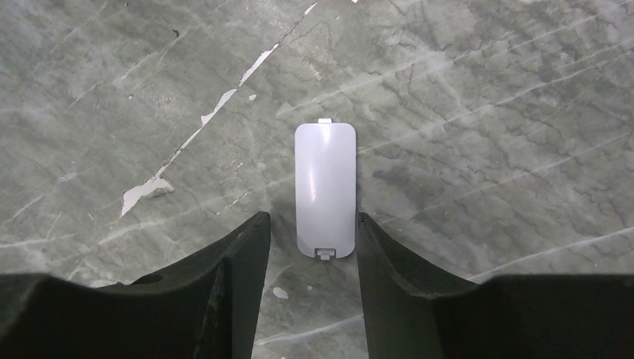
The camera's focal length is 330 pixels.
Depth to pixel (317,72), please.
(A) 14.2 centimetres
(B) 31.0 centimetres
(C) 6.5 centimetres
A
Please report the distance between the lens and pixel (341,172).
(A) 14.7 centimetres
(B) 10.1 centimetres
A
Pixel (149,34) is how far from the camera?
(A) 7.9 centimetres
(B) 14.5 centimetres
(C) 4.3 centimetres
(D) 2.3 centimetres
B
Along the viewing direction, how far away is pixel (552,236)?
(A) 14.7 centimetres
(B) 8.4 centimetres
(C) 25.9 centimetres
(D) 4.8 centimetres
A
